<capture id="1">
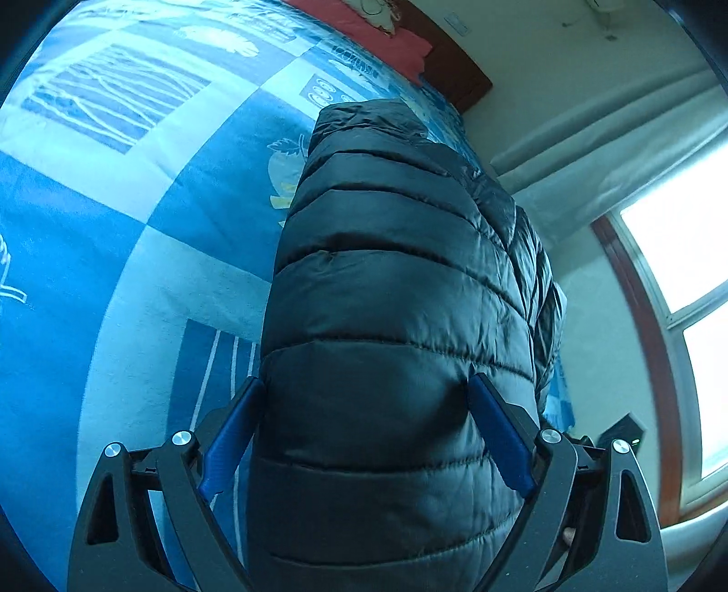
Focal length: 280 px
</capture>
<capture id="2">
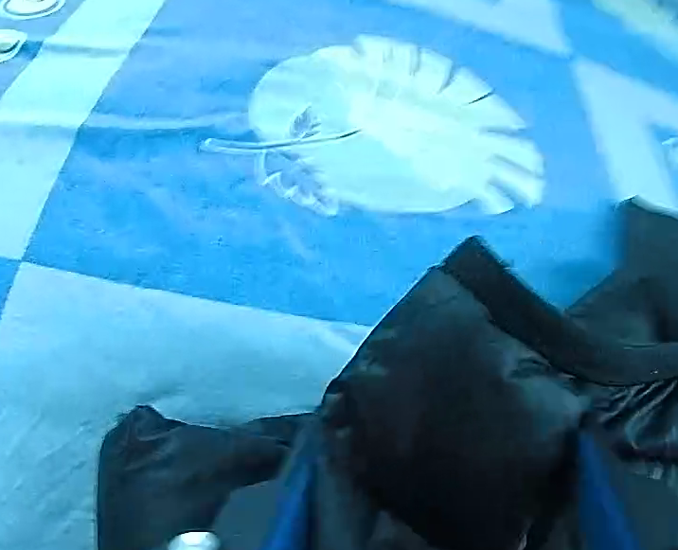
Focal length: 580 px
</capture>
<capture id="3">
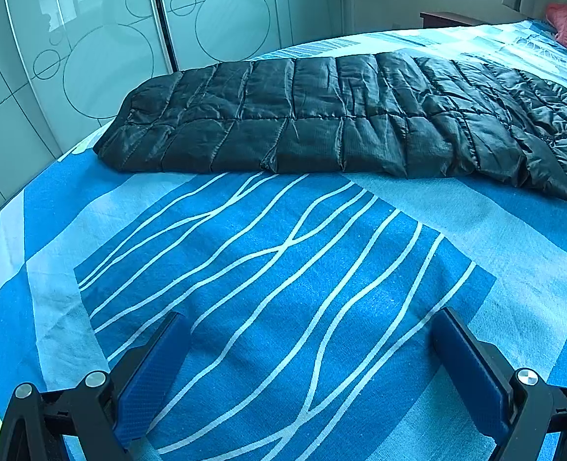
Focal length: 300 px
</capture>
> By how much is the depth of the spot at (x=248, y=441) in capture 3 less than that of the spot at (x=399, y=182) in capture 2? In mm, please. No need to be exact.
154 millimetres
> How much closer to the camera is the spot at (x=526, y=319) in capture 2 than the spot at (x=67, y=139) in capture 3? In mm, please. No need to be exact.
1137 millimetres
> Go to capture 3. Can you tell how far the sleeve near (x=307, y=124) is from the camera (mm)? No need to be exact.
approximately 171 millimetres
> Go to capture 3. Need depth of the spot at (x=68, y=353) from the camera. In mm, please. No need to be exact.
approximately 103 millimetres
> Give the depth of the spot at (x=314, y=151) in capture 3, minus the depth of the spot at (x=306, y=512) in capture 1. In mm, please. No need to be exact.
82 millimetres
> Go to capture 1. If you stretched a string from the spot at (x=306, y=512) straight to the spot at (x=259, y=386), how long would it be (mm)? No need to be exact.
approximately 52 millimetres
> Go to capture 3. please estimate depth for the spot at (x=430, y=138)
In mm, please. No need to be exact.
approximately 147 millimetres
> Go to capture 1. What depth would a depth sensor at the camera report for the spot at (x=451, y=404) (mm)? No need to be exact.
approximately 102 millimetres
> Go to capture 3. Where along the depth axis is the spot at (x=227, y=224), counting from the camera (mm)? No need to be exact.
approximately 143 millimetres
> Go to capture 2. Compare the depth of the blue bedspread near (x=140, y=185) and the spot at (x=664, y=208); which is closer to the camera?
the blue bedspread near (x=140, y=185)
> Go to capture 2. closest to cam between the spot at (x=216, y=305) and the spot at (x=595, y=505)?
the spot at (x=595, y=505)
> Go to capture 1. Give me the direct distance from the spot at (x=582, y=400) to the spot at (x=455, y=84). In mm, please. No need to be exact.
approximately 1749 millimetres
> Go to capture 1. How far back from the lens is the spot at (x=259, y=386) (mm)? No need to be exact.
approximately 101 millimetres
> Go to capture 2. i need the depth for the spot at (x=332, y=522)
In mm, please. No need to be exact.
approximately 107 millimetres
